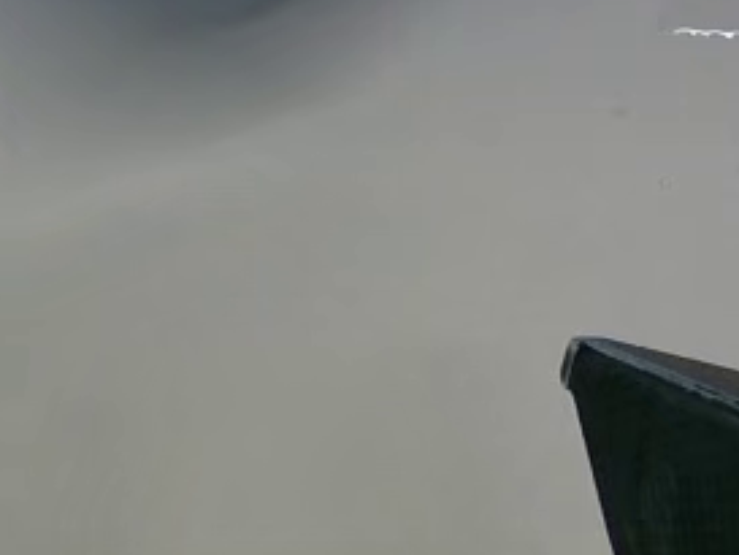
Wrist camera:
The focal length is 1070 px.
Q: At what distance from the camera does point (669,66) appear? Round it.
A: 0.21 m
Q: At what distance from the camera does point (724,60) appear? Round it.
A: 0.21 m
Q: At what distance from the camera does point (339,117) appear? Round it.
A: 0.20 m
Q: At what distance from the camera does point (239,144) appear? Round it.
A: 0.20 m
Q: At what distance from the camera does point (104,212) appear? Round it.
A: 0.19 m
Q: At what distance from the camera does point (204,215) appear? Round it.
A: 0.19 m
